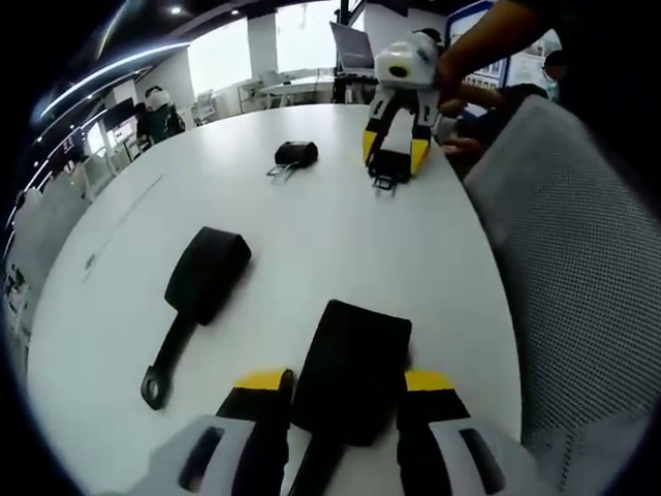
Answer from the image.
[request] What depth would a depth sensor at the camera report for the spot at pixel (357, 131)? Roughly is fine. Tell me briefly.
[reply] Somewhere near 36 cm.
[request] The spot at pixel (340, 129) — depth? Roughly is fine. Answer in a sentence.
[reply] It's 37 cm away.
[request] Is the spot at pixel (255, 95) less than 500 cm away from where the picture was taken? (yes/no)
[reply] Yes
